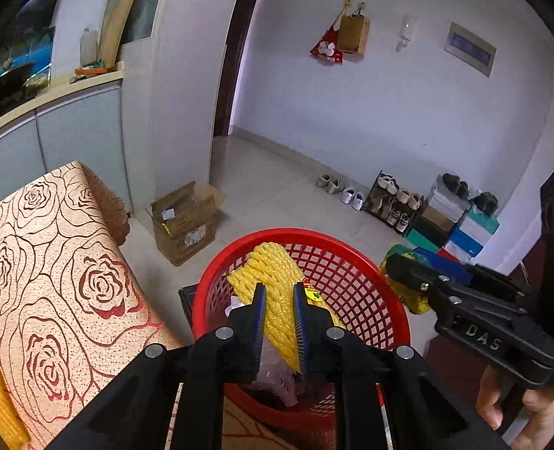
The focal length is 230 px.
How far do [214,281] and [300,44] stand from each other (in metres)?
1.987

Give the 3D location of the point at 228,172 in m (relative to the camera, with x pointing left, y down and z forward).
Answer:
(0.358, -0.388, 1.627)

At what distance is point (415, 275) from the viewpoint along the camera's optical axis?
0.395ft

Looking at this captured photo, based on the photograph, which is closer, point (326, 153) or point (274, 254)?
point (274, 254)

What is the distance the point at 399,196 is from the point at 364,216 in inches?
12.18

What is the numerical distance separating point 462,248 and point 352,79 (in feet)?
4.964

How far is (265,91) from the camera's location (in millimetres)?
1824

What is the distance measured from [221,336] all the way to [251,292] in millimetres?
54

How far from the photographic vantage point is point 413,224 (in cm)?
142.9

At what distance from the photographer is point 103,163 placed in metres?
0.762

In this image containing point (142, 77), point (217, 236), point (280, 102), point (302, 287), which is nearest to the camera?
point (302, 287)

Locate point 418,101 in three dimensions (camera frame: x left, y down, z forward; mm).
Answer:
(-998, -892, 1209)

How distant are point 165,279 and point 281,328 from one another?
93.2 centimetres

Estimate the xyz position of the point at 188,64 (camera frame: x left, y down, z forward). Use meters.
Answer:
(0.306, -0.563, 0.603)

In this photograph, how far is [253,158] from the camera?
1884 millimetres

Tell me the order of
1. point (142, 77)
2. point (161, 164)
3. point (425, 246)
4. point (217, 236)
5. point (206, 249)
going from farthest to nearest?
point (425, 246) > point (217, 236) > point (206, 249) > point (161, 164) > point (142, 77)

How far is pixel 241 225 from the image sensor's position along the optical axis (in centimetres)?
123.8

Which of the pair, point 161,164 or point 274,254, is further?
point 161,164

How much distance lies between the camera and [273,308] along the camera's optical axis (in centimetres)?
11.5

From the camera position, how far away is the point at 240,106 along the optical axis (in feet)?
6.731

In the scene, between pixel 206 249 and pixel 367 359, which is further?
pixel 206 249

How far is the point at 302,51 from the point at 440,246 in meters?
1.865

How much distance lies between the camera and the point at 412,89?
3.905 ft
